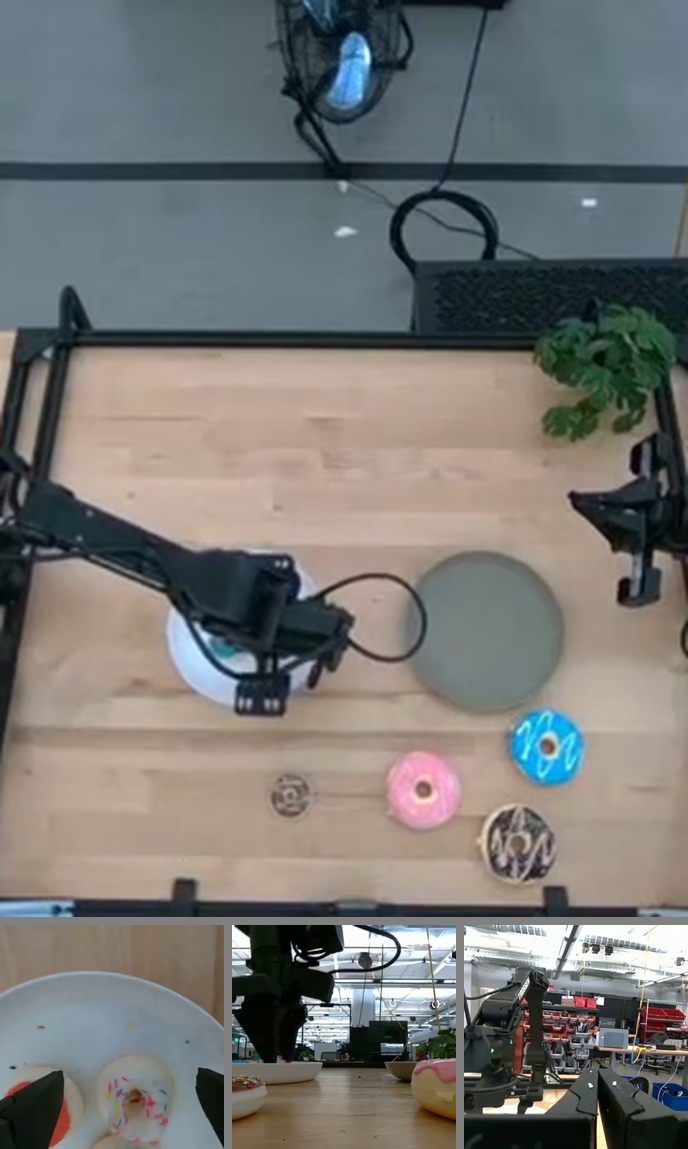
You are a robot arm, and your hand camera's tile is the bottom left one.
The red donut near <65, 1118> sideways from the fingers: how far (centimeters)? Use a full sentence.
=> The left/right gap between the gripper fingers and the red donut near <65, 1118> measures 3.7 cm to the left.
